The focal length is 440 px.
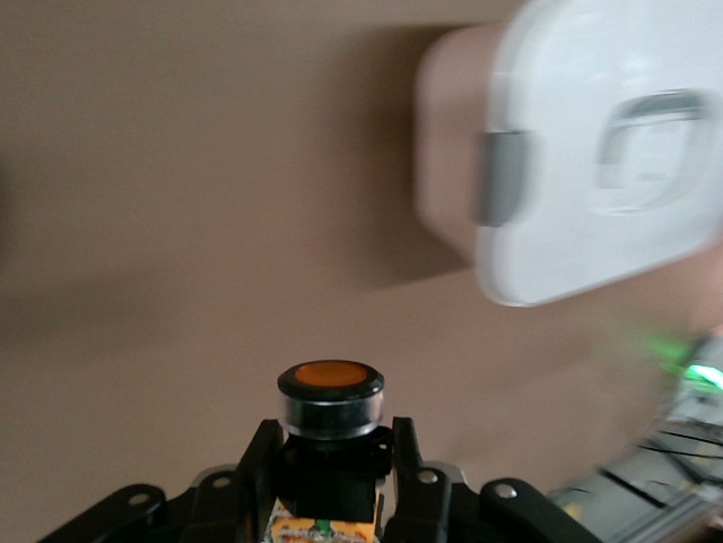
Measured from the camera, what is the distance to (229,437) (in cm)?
47.5

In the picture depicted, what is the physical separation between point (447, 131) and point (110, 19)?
24.9 centimetres

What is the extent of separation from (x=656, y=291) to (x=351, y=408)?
0.865 m

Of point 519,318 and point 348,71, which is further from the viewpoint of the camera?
point 519,318

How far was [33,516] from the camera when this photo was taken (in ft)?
1.331

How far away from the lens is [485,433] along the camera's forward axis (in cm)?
71.7

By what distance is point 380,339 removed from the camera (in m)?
0.524

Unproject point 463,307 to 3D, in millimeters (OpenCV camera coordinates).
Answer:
(128, 40, 570)

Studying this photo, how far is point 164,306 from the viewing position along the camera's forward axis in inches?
15.28

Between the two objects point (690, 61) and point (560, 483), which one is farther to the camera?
point (560, 483)

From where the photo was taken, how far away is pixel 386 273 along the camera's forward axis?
0.490m

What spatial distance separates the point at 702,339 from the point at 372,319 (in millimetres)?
884

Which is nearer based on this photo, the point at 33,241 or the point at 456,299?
the point at 33,241

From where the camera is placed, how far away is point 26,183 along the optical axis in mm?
308

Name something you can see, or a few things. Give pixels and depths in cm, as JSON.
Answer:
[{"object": "switch", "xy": [329, 398], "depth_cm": 12.6}, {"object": "box", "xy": [599, 147], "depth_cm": 33.9}]

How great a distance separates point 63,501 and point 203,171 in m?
0.342

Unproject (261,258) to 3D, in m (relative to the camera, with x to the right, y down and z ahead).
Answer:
(-0.098, -0.017, 0.414)

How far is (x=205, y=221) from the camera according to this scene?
37.6 cm
